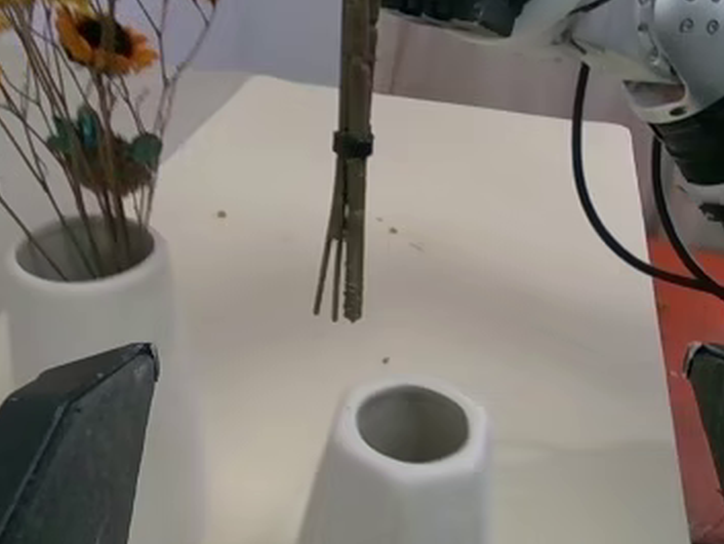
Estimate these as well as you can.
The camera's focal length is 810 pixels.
Which is nearer to the camera, would you say: the spot at x=415, y=380 or the spot at x=606, y=428? Answer in a sentence.
Of the spot at x=415, y=380 and the spot at x=606, y=428, the camera is closer to the spot at x=415, y=380.
how far is the spot at x=415, y=380 from the spot at x=427, y=516 in real life
Answer in a sentence.
The straight-line distance between the spot at x=427, y=516 and the spot at x=415, y=380 is 3.9 cm.
How much extra distance from the camera does the spot at x=694, y=140 have compared with the spot at x=427, y=516? Answer in a sentence.
Behind the spot at x=427, y=516, at a greater camera distance, sits the spot at x=694, y=140, by 16.1 cm.
camera to the spot at x=68, y=120 distance pls
Answer in a sentence.
The distance between the lens and the spot at x=68, y=120 is 27.5 cm.
How far does the spot at x=214, y=532 lie from the point of view of this shot? Answer in a sentence.
Looking through the camera, the spot at x=214, y=532 is about 34.8 cm away.
